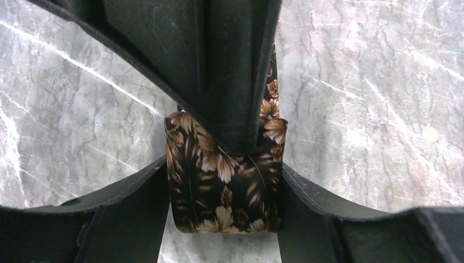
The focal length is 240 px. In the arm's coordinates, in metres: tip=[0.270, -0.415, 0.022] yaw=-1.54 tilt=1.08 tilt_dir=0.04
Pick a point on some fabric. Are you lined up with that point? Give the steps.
Fabric: pixel (224, 186)
Spot straight below the gripper: (221, 160)
Gap right in the image ≈ 0.005 m
Gap up in the image ≈ -0.015 m
Image right, in the arm's axes = (cos(yaw), sin(yaw)) = (cos(-1.54), sin(-1.54)) = (0.031, -1.000)
Image up, in the arm's axes = (-sin(yaw), cos(yaw)) = (1.000, 0.031)
Move = gap right × image right + gap up × image up = 0.005 × (0.031, -1.000) + (-0.015) × (1.000, 0.031) = (-0.015, -0.005) m
New position = tip + move = (0.270, -0.415) + (-0.015, -0.005) = (0.255, -0.420) m
Length of the move = √((-0.015)² + (-0.005)²) = 0.016 m
Lined up (within 0.02 m)? 0.016 < 0.02, so yes
